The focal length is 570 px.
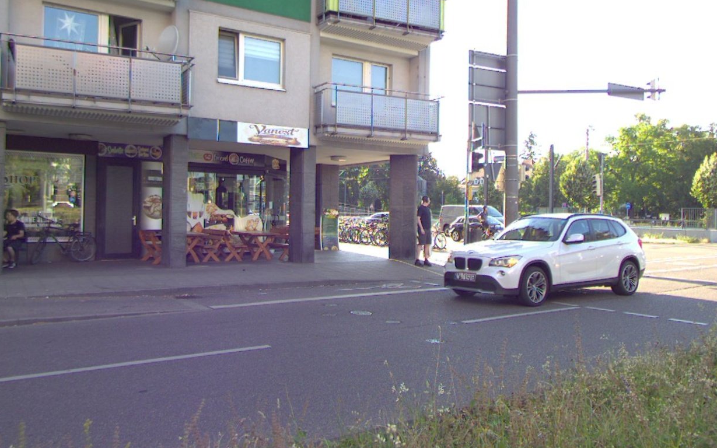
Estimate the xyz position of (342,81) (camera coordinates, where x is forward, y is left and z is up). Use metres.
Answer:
(14.99, 0.42, 3.61)

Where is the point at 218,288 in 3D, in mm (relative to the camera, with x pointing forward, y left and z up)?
(11097, 2722, -1202)

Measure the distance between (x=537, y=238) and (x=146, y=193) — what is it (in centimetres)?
1070

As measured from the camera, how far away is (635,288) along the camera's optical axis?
38.1 feet

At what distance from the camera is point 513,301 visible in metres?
9.72

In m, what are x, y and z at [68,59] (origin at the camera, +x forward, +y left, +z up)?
(11.34, 5.90, 3.21)

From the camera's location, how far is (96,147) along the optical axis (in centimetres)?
1506

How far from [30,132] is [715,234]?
1314 inches

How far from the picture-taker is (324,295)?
10.2 metres

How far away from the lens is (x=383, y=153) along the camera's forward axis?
61.8ft

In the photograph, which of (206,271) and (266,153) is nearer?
(206,271)

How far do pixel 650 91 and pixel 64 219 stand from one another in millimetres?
22369

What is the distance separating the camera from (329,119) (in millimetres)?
16290

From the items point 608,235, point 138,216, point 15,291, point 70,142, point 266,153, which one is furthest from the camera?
point 266,153

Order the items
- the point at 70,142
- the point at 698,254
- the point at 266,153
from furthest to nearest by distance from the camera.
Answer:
the point at 698,254 → the point at 266,153 → the point at 70,142

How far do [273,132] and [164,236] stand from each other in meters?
3.75

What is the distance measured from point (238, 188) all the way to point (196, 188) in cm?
404

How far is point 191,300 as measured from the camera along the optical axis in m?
9.69

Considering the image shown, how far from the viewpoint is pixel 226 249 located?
51.6 feet

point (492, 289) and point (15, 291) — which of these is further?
point (492, 289)

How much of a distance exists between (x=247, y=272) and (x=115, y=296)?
3.39m

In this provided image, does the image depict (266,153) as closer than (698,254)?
Yes

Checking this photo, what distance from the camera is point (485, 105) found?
66.0 ft
